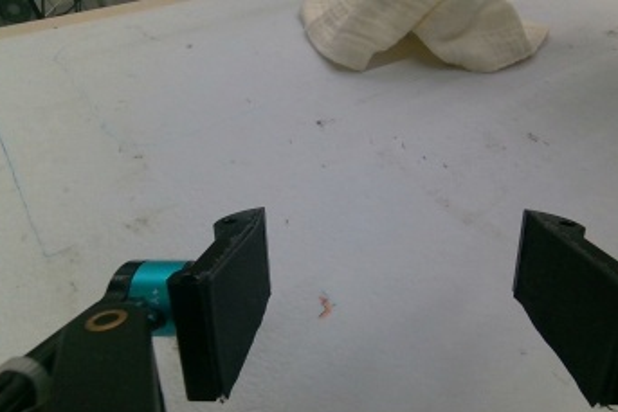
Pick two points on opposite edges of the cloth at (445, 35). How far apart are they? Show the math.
True size: about 22.7 cm
Opposite edges: (309, 35), (545, 35)
Size in the image = 545 - 309 = 236 px
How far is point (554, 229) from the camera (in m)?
0.089
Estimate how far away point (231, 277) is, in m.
0.078
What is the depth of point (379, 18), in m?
0.305
